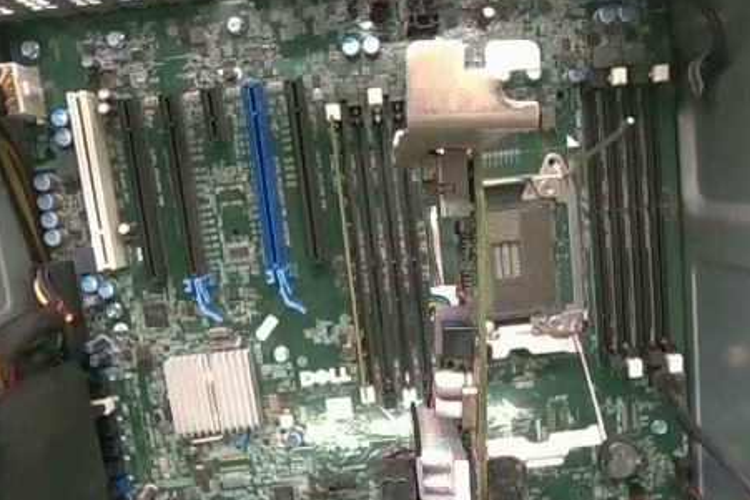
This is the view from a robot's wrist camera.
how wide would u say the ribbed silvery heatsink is I'd say 1.8 inches.
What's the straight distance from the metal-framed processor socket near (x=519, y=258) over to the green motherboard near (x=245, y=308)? It's about 5.6 inches.
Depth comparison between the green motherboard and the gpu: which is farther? The green motherboard, by depth.
